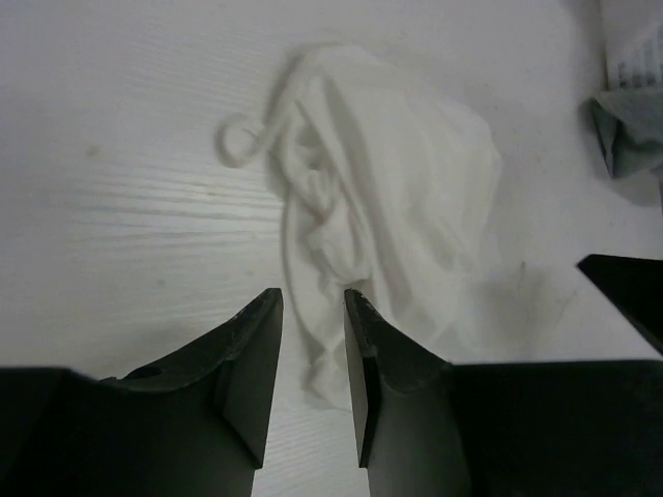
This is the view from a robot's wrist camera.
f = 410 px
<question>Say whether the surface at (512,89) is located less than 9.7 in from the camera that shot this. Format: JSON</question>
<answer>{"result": false}</answer>
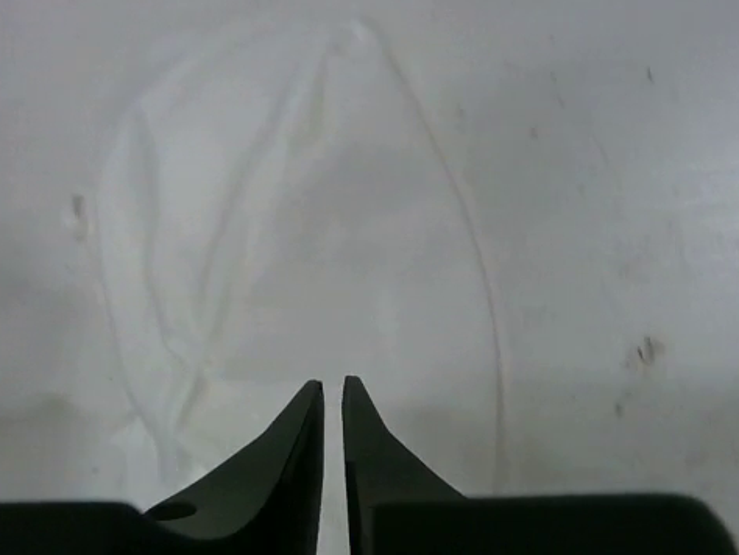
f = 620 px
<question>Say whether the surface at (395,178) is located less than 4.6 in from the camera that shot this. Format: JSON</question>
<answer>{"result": false}</answer>
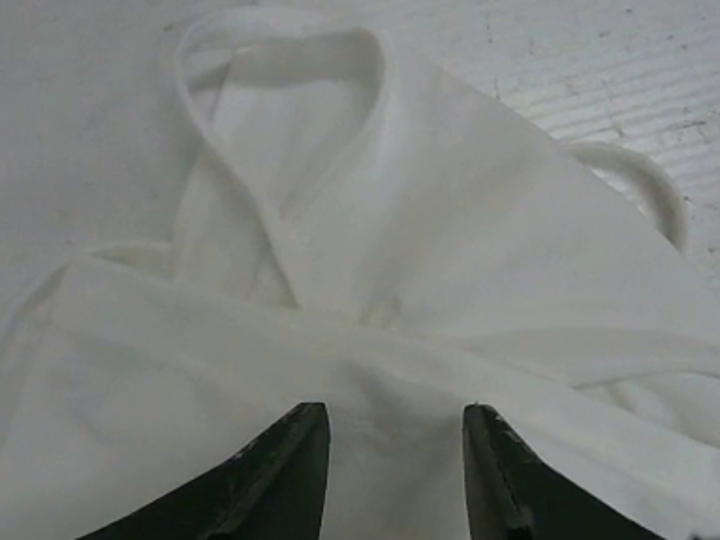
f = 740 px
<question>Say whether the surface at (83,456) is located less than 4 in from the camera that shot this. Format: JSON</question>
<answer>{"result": false}</answer>
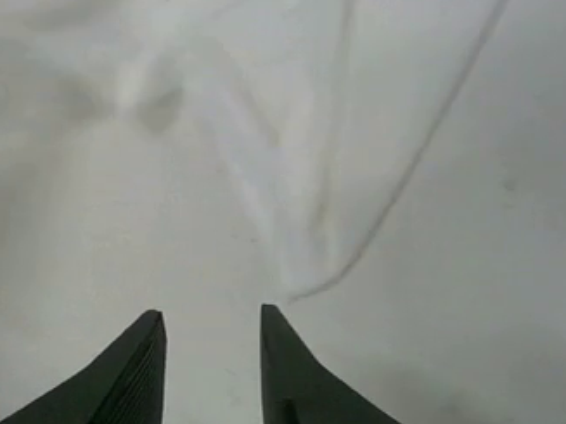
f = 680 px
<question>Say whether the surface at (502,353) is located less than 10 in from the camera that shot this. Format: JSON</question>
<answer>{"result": true}</answer>
